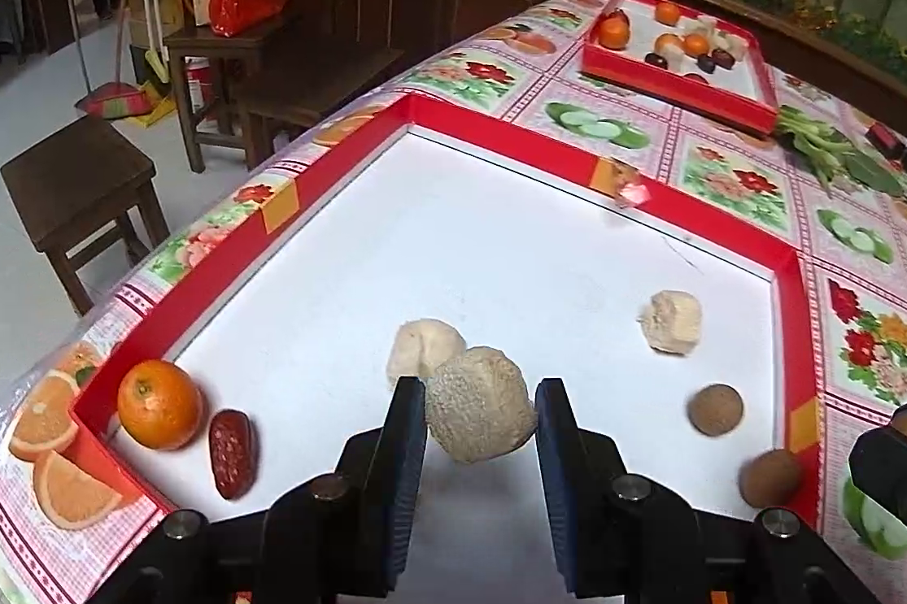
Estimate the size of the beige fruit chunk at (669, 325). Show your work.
Actual span ≈ 2.4 cm
Endpoints: (667, 352), (672, 290)
Span in the image = √((672 - 667)² + (352 - 290)²) = 62 px
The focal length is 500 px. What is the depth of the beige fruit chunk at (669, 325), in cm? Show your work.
Depth = focal length × actual span / span in the image = 500 × 2.4 / 62 = 19.4 cm
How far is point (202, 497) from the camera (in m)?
0.124
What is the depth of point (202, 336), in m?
0.164
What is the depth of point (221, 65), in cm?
121.7
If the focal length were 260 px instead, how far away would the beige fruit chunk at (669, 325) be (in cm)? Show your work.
Depth = focal length × actual span / span in the image = 260 × 2.4 / 62 = 10.1 cm
